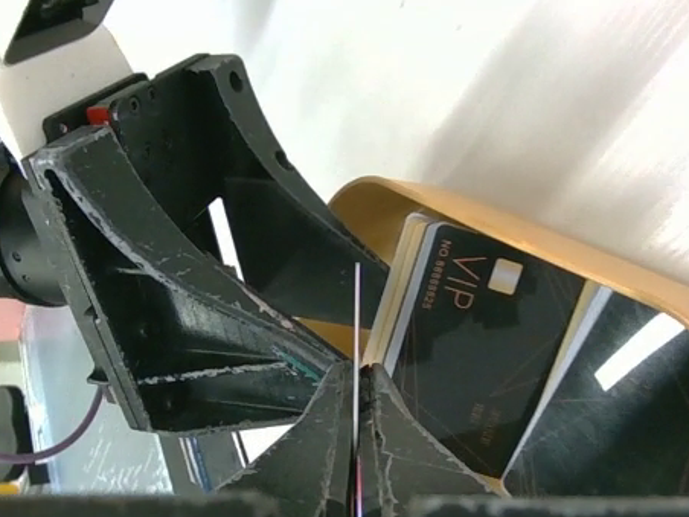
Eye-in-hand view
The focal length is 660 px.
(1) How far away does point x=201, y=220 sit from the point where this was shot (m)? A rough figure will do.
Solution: 0.25 meters
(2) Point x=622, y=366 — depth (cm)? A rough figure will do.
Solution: 19 centimeters
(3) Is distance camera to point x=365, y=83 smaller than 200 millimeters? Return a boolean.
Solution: false
